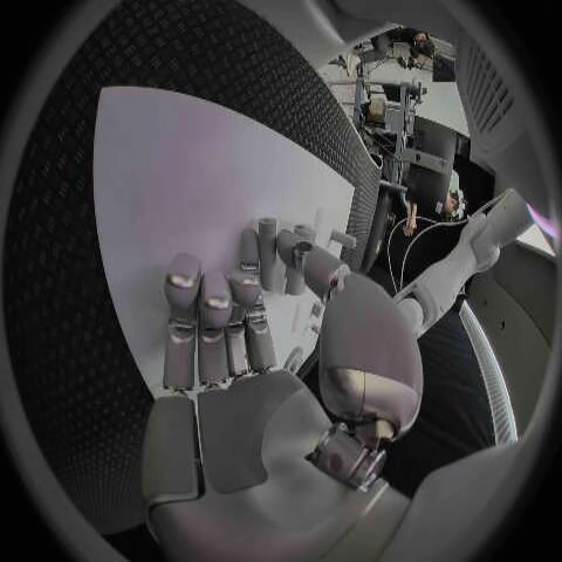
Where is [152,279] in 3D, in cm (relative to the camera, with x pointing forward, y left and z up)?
(8.3, 8.1, 0.1)

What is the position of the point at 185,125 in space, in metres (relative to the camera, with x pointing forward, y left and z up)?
(0.067, 0.055, 0.074)

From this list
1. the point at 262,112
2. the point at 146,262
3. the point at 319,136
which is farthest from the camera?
the point at 319,136

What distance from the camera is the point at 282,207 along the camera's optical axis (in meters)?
0.15

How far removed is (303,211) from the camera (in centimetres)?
17.8

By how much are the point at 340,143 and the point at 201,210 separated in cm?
22.9

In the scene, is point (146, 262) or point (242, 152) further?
point (242, 152)

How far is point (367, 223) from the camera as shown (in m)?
0.49

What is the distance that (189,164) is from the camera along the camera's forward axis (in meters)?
0.08

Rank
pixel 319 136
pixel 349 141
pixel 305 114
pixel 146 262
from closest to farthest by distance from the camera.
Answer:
pixel 146 262 → pixel 305 114 → pixel 319 136 → pixel 349 141

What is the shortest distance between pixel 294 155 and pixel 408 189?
117.3 cm

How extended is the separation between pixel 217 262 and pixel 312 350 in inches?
15.20

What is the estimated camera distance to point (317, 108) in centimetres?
14.1

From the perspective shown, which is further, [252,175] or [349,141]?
[349,141]

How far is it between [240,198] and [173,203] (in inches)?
2.00

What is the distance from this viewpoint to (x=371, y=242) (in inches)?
50.25

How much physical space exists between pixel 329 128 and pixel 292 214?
0.405 feet

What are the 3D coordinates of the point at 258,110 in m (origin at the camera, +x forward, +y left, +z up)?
(0.097, 0.015, 0.108)

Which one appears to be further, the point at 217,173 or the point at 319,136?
the point at 319,136

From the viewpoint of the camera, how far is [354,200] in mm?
319

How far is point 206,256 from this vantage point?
4.28 inches

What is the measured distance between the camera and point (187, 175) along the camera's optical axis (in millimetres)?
80

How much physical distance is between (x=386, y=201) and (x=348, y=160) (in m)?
1.21
